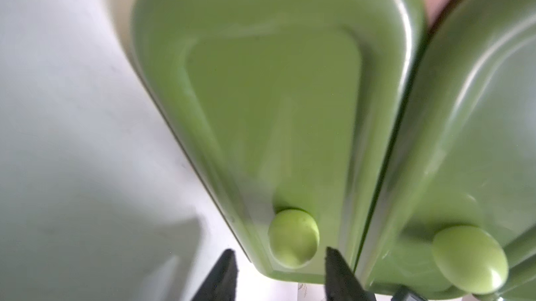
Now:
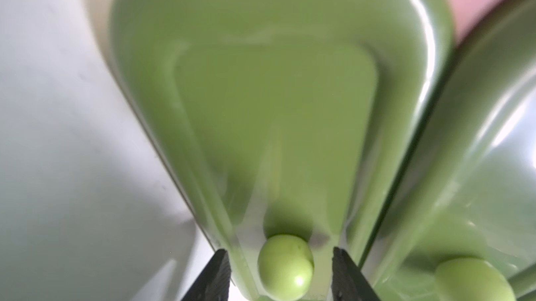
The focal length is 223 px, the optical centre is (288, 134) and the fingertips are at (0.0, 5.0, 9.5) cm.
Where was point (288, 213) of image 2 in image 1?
[290, 189]
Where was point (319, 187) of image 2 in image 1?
[319, 163]
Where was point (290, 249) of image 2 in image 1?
[296, 222]
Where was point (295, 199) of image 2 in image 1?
[298, 177]
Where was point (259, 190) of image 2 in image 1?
[266, 168]
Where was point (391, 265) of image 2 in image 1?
[391, 235]
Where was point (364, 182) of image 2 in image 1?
[359, 157]
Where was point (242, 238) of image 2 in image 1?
[253, 214]
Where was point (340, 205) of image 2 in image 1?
[337, 179]
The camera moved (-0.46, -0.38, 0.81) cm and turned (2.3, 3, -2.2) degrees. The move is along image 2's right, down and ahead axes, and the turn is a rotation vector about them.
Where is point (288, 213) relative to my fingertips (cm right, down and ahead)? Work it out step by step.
Match in image 1: (290, 189)
Lens distortion: small, but non-square pixels can throw off triangulation
Estimated depth: about 9.0 cm
Right of the camera: about 0.0 cm
Down from the camera: about 3.0 cm
Offset = (right, down, depth) - fingertips = (0.0, 3.0, 9.0) - (0.0, 5.0, 9.5) = (0.0, -2.0, -0.5) cm
Between the fingers? no
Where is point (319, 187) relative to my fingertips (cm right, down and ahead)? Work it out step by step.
Match in image 1: (319, 163)
Lens distortion: small, but non-square pixels can throw off triangulation
Estimated depth: about 7.9 cm
Right of the camera = (x - centre x) * depth / focal length = (319 - 288) * 7.9 / 223 = 1.1 cm
Down from the camera = (y - centre y) * depth / focal length = (187 - 134) * 7.9 / 223 = 1.9 cm
Offset = (right, down, depth) - fingertips = (1.1, 1.9, 7.9) - (0.0, 5.0, 9.5) = (1.1, -3.1, -1.6) cm
Between the fingers? no
